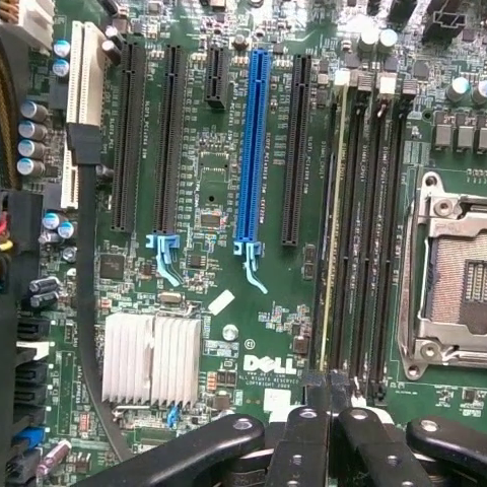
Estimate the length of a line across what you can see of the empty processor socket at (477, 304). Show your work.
Physical size ≈ 8.4 cm
Edge pixels: (473, 368), (486, 197)
Size in pixels = √((486 − 473)² + (368 − 197)²) = 171 px
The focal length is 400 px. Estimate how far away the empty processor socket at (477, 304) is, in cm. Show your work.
Depth = focal length × physical size / size in pixels = 400 × 8.4 / 171 = 19.6 cm
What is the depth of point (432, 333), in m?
0.195
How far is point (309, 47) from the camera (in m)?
0.196
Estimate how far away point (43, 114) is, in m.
0.194
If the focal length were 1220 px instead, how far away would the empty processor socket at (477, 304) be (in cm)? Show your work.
Depth = focal length × physical size / size in pixels = 1220 × 8.4 / 171 = 59.9 cm
